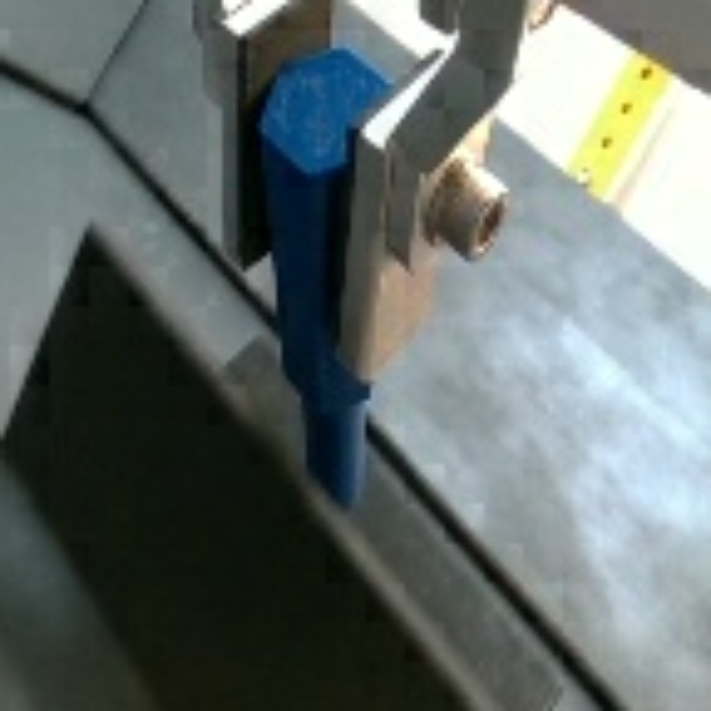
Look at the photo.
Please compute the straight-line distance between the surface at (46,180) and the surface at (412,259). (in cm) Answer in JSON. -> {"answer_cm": 28.6}
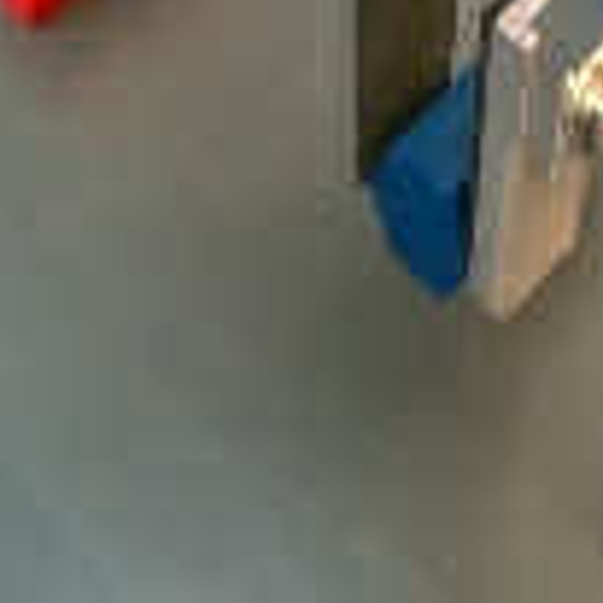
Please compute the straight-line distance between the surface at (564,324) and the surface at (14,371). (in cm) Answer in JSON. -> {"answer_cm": 9.9}
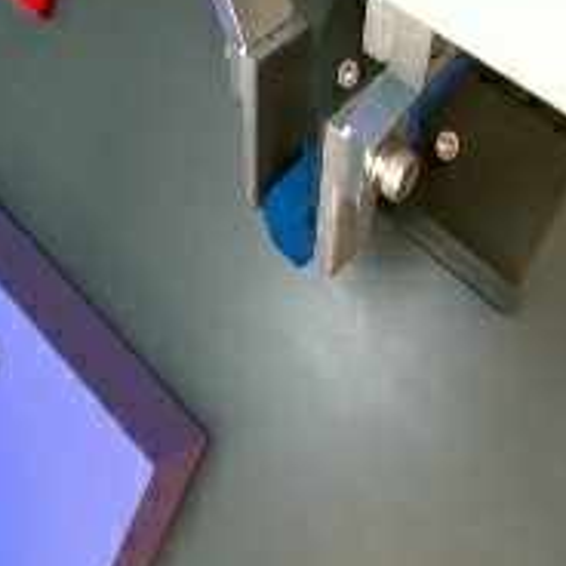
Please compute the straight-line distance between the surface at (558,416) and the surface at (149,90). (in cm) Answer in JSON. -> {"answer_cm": 23.5}
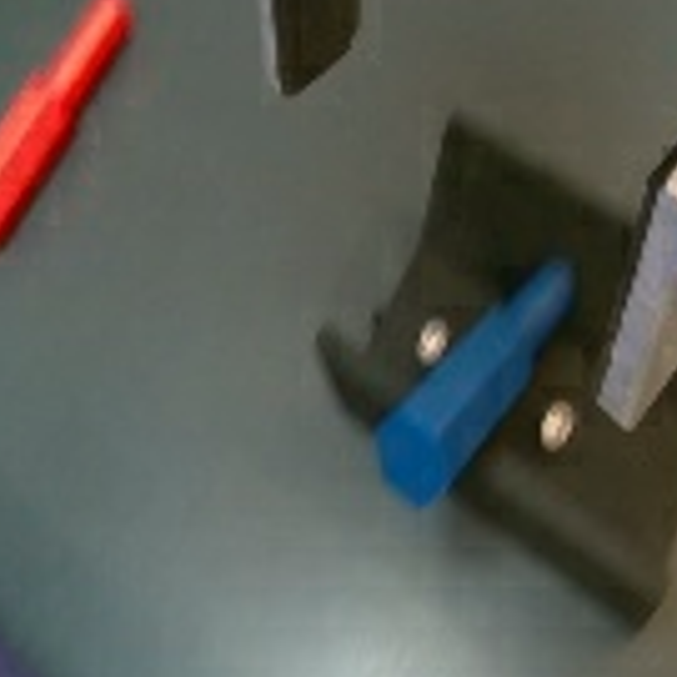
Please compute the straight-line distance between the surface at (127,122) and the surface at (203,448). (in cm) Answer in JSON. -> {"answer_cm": 12.5}
